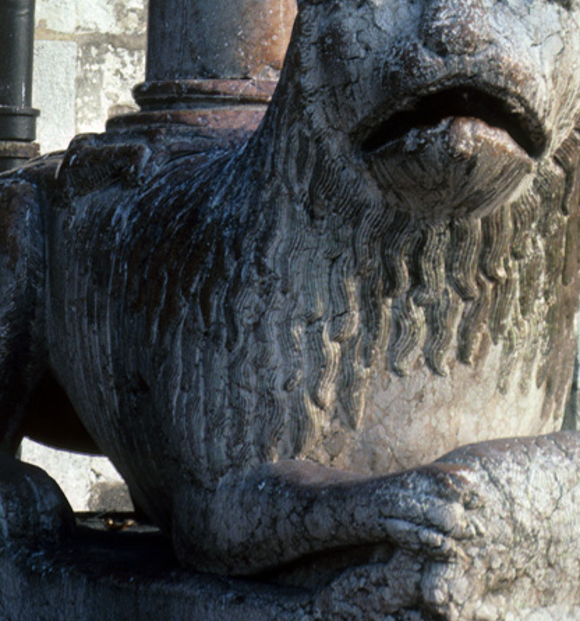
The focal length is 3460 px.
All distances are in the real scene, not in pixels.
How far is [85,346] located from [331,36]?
1.13m

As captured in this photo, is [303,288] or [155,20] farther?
[155,20]

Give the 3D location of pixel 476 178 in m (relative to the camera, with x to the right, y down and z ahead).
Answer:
(0.24, -0.17, 4.39)

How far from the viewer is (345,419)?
478 centimetres

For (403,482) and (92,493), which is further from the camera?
(92,493)

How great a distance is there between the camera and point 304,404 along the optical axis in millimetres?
4769

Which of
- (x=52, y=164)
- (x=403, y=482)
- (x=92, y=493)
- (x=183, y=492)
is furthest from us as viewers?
(x=92, y=493)

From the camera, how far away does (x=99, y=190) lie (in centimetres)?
572

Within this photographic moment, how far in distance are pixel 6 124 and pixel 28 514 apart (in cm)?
676

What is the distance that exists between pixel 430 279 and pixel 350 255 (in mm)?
113

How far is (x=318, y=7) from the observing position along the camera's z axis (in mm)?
4639

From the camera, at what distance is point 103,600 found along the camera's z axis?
16.8ft

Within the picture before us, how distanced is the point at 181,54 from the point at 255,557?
216 centimetres

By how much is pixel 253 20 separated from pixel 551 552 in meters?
2.57

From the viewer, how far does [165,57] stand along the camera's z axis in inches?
265

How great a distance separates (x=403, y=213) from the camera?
4.60 metres

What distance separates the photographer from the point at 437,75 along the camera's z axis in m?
4.31

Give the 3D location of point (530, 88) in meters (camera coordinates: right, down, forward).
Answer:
(0.30, -0.28, 4.37)

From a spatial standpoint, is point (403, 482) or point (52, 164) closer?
point (403, 482)

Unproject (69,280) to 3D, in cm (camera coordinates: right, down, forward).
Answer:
(-36, -5, 567)

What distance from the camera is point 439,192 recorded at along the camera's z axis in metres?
4.44

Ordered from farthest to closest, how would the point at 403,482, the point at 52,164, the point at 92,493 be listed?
the point at 92,493 → the point at 52,164 → the point at 403,482

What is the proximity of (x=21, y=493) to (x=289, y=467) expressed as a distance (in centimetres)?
110
